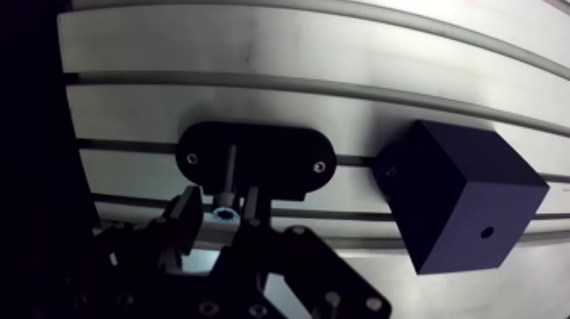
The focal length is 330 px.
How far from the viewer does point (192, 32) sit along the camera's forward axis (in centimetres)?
16.8

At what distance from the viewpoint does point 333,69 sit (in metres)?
0.183

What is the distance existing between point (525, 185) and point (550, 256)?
265 millimetres

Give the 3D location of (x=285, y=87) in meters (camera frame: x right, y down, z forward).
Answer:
(0.002, -0.049, 0.194)

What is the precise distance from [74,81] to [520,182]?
291mm

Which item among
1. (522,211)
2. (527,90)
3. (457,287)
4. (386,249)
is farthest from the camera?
(457,287)

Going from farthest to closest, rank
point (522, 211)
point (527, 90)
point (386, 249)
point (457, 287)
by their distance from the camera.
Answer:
point (457, 287)
point (386, 249)
point (527, 90)
point (522, 211)

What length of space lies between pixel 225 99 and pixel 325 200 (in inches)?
4.07

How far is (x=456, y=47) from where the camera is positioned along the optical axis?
17.3cm

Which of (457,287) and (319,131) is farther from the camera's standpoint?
(457,287)

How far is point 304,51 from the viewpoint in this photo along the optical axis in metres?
0.177

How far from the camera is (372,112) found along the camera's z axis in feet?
0.654

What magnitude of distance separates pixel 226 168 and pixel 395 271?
186 mm

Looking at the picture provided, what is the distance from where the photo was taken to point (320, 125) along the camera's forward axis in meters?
0.204

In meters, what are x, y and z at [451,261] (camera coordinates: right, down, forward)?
(0.108, 0.059, 0.180)

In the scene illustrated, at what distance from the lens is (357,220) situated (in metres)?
0.252

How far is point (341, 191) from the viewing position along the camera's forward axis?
234 mm

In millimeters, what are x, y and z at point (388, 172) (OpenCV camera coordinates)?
(73, 3, 214)

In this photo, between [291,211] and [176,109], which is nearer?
[176,109]

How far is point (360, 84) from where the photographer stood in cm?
18.8

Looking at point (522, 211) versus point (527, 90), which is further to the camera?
point (527, 90)

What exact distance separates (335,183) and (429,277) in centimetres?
16.0

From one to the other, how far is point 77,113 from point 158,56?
0.250 feet
